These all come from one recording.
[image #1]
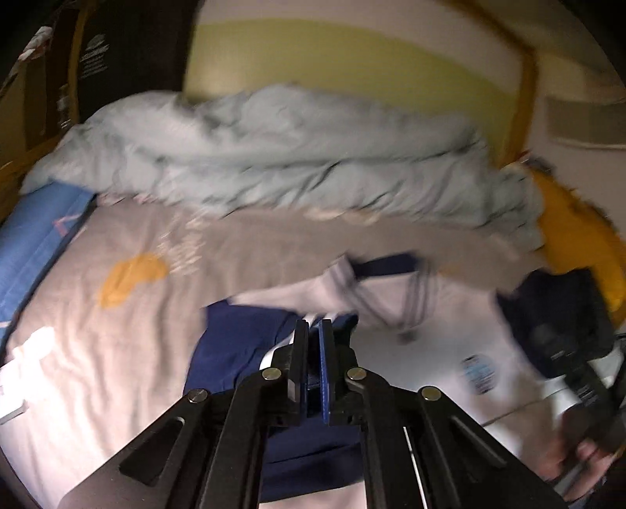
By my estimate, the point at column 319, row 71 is 24.8 inches from the camera.
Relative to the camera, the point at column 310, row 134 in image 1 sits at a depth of 17.7 inches.
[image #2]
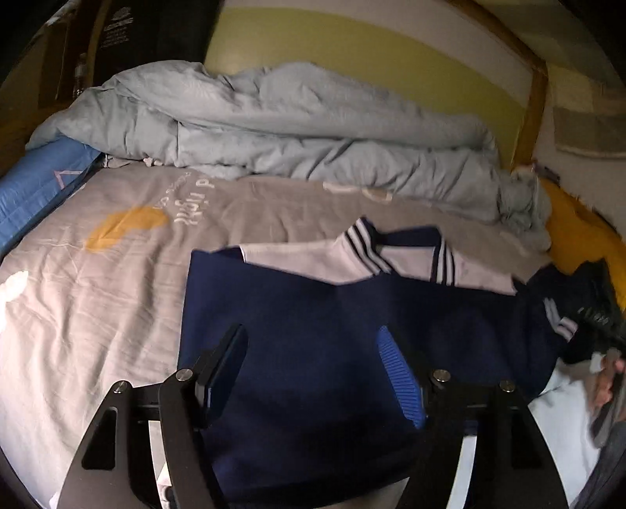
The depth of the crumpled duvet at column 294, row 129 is 16.7 inches.
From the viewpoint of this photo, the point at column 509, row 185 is 23.6 inches away.
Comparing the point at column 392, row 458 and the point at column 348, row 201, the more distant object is the point at column 348, row 201.
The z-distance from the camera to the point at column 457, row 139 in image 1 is 22.8 inches.
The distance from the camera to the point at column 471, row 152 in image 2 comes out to 20.9 inches.
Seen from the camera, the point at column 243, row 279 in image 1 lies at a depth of 14.1 inches.
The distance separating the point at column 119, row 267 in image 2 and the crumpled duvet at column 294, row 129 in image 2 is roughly 15.4 inches.
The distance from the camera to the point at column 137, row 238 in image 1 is 15.0 inches.
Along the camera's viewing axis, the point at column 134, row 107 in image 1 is 14.6 inches out.
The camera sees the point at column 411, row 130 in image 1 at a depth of 19.9 inches.
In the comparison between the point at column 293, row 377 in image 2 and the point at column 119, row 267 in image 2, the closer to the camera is the point at column 293, row 377 in image 2.
